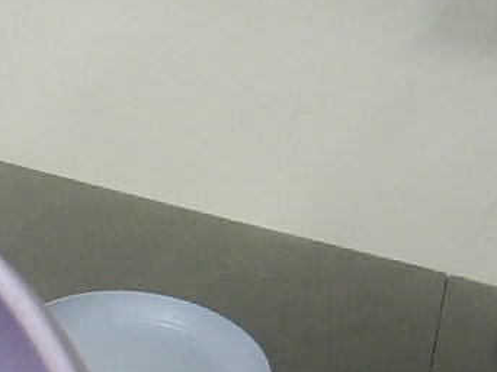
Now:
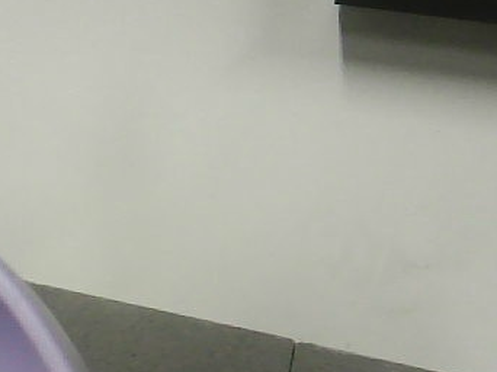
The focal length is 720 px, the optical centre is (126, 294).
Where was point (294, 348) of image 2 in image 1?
[446, 281]
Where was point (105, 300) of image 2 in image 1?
[287, 235]
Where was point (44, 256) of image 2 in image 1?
[240, 198]
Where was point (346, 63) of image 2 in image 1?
out of view
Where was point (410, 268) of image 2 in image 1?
out of view
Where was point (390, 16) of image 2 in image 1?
out of view
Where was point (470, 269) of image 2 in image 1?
out of view
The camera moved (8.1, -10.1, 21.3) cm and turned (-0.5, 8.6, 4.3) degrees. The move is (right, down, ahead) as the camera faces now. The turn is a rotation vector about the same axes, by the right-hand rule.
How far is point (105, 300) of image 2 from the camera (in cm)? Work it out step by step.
In image 1: (287, 235)
Lens distortion: small
Corrected for the turn = (287, 235) rotated by (0.5, -8.6, -4.3) degrees = (172, 222)
Disparity in y = 222 − 300 = -78 px
Pixels from centre = 222 − 294 = -72 px
Depth = (focal length × move down − pixels from centre × move ahead) ÷ disparity = (720 × (-10.1) − (-72) × 21.3) ÷ (-78) = (-7272 − (-1533.6)) ÷ (-78) = -5738.4 ÷ (-78) = 73.6 cm
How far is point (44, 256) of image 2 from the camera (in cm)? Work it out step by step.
In image 1: (240, 198)
Lens distortion: small
Corrected for the turn = (240, 198) rotated by (0.5, -8.6, -4.3) degrees = (124, 189)
Disparity in x = 124 − 44 = 80 px
Pixels from centre = 124 − 126 = -2 px
Depth = (focal length × move right − pixels from centre × move ahead) ÷ disparity = (720 × 8.1 − (-2) × 21.3) ÷ 80 = (5832 − (-42.6)) ÷ 80 = 5874.6 ÷ 80 = 73.4 cm
